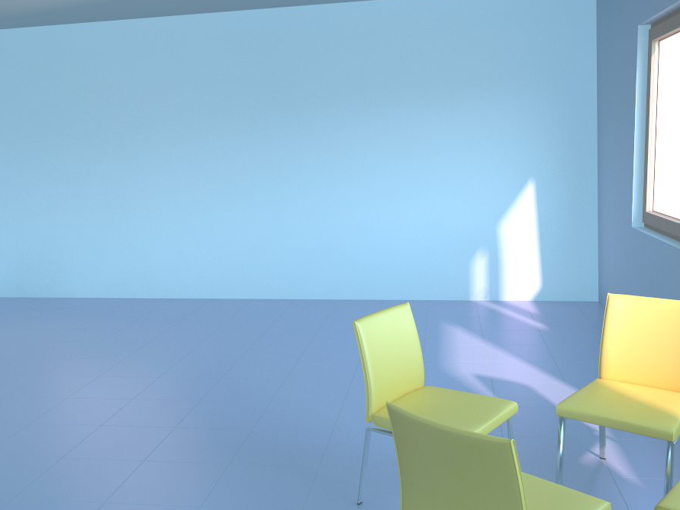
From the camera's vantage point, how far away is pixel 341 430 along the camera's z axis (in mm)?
3167

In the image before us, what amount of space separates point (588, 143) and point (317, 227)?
2299 millimetres

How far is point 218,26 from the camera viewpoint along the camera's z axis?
5868 millimetres

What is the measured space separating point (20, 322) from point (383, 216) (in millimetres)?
3124

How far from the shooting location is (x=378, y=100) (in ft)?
18.6

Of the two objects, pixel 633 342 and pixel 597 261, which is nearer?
pixel 633 342

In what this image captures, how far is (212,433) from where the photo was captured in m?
3.20

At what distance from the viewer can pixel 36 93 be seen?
6.16m

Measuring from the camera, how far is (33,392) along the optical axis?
385 centimetres

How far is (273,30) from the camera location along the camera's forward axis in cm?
579

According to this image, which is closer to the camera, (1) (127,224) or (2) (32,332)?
(2) (32,332)

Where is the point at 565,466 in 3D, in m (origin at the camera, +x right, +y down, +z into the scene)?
(0.92, 0.86, 2.75)

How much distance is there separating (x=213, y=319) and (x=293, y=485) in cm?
285

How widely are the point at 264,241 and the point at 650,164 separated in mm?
3138

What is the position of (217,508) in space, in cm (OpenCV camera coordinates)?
(-46, 95, 253)

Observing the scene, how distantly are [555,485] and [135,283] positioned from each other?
5.09 meters

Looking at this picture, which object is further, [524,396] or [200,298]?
[200,298]

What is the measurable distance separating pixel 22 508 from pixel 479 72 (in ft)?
14.8

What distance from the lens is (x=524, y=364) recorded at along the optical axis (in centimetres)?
400

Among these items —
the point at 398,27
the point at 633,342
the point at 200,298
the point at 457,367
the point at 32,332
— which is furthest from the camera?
the point at 200,298

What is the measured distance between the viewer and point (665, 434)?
2.17 metres

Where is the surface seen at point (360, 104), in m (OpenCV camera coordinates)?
(0.17, -1.26, 5.70)

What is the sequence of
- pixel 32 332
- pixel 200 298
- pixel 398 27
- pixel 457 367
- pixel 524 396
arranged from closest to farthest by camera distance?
1. pixel 524 396
2. pixel 457 367
3. pixel 32 332
4. pixel 398 27
5. pixel 200 298
